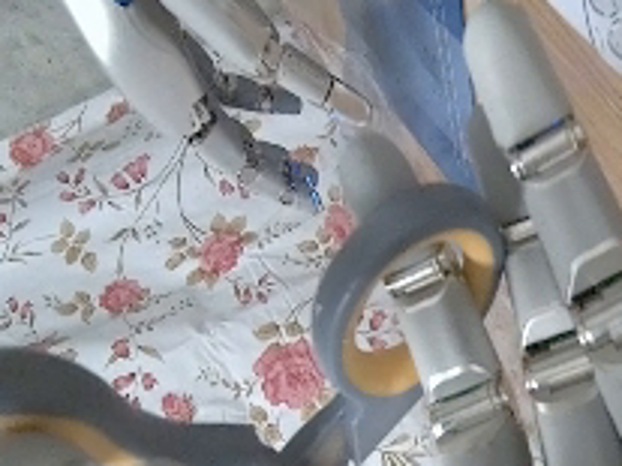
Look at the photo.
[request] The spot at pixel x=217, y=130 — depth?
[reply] 44.2 cm.
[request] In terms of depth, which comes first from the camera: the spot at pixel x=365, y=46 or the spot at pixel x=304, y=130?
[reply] The spot at pixel x=365, y=46.
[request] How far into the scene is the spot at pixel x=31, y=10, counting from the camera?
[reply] 110.6 cm.
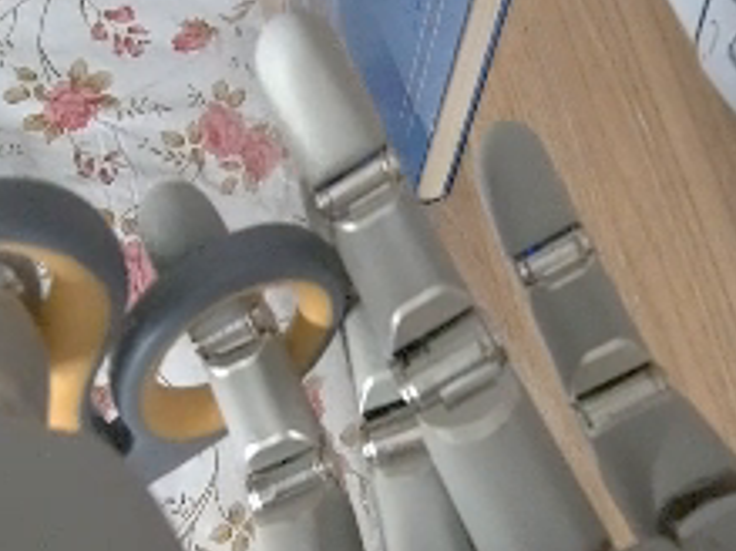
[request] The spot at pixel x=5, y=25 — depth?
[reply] 83.9 cm.
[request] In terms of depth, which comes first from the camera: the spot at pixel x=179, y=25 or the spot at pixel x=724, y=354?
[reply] The spot at pixel x=724, y=354.
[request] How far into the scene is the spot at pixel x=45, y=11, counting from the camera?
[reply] 85.1 cm.
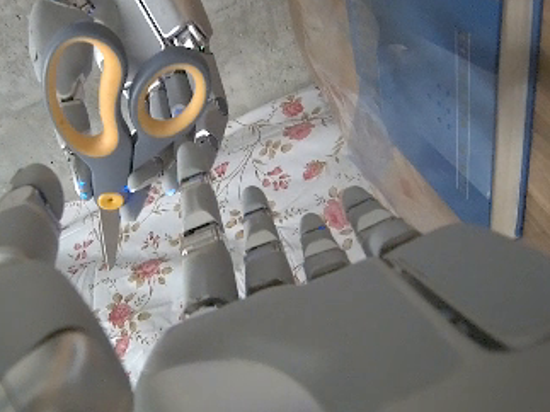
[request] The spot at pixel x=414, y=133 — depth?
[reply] 35.9 cm.
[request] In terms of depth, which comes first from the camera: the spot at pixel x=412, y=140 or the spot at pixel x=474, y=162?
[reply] The spot at pixel x=474, y=162.
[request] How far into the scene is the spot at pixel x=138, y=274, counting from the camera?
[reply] 76.6 cm.
